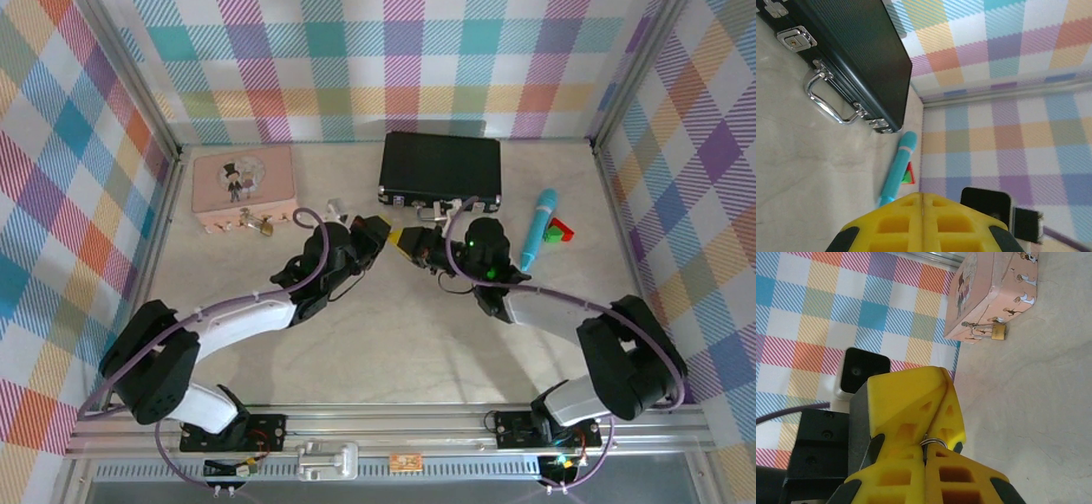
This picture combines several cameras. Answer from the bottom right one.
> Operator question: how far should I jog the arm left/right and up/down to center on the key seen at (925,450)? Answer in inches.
That's 0.0 inches right and 0.4 inches up.
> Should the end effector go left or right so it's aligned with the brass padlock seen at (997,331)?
Hmm, right.
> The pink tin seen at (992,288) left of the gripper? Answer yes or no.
No.
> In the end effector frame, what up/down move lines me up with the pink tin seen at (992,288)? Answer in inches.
I'd say 2.2 inches up.
